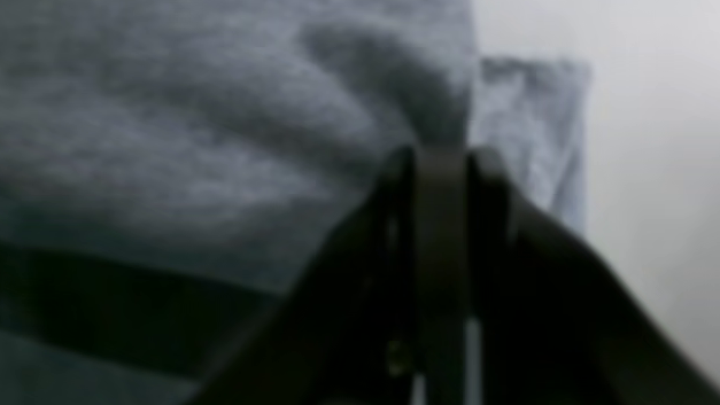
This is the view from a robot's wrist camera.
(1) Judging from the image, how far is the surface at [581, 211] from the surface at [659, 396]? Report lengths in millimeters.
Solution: ~130mm
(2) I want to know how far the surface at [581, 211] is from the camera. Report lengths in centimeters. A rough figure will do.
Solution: ~18cm
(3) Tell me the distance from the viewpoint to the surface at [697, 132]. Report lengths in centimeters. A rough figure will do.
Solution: ~19cm
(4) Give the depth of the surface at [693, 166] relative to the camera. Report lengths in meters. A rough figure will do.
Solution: ~0.19m
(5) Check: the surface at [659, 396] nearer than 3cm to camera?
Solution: Nope
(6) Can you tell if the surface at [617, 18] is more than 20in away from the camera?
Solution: Nope
